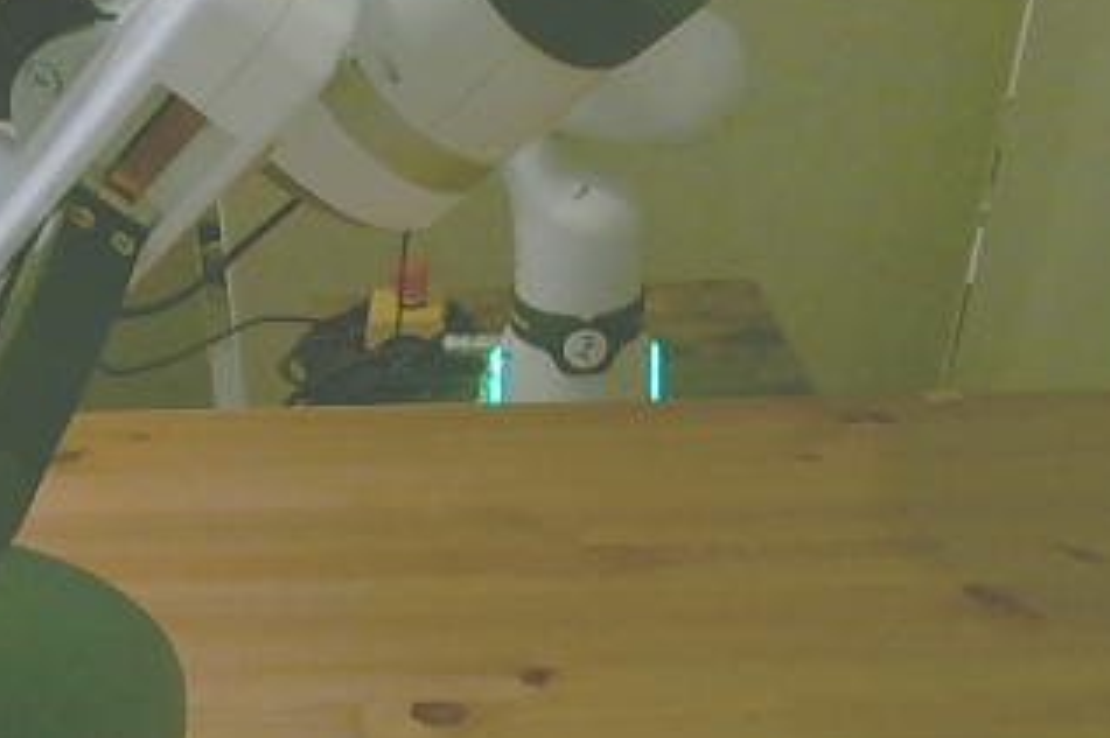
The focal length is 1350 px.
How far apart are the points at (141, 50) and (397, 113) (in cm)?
16.3
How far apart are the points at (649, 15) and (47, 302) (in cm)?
23.0
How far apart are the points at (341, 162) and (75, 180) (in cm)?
15.9
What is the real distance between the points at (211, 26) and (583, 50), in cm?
17.5
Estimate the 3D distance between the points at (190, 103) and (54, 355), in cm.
6.6
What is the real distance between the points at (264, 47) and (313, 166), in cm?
18.5
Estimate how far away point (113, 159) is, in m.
0.329
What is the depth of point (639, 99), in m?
0.443
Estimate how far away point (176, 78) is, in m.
0.299
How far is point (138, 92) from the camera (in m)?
0.304
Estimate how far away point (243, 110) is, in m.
0.303
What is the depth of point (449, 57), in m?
0.438
